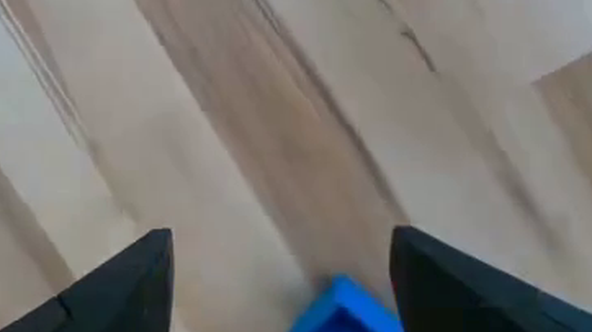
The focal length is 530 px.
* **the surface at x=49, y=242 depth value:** 214 millimetres
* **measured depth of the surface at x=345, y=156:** 191 millimetres
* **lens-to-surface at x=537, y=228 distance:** 189 millimetres
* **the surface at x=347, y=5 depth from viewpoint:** 179 millimetres
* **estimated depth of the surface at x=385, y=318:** 190 millimetres
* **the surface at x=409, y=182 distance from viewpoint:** 191 millimetres
